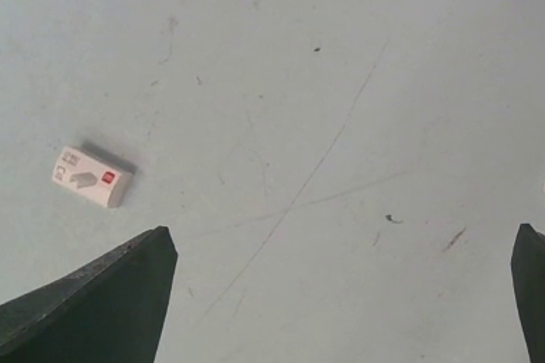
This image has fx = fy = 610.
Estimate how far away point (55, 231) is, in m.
0.479
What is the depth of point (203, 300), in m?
0.453
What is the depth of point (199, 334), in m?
0.449
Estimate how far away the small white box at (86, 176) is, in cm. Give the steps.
Physical size ≈ 5.8 cm
Edge pixels: (57, 163), (123, 192)
Size in the image = √((123 − 57)² + (192 − 163)²) = 72 px
Depth = focal length × physical size ÷ size in the image = 610 × 5.8 ÷ 72 = 49.1 cm
